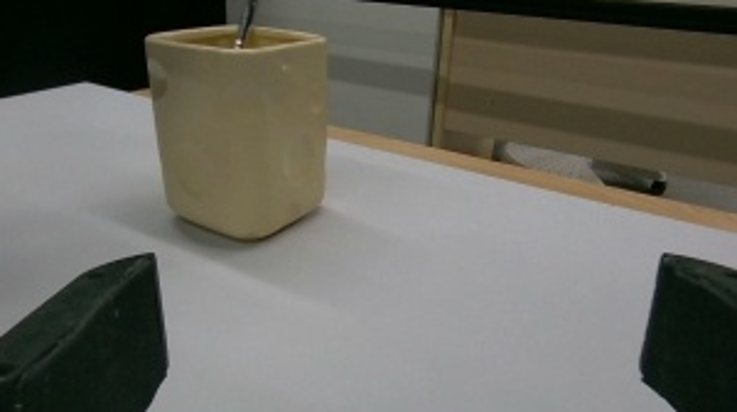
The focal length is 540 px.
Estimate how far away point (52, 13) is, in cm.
106.3
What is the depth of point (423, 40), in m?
1.45
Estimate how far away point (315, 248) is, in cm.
31.3
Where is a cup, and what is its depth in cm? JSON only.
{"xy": [239, 96], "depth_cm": 26.7}
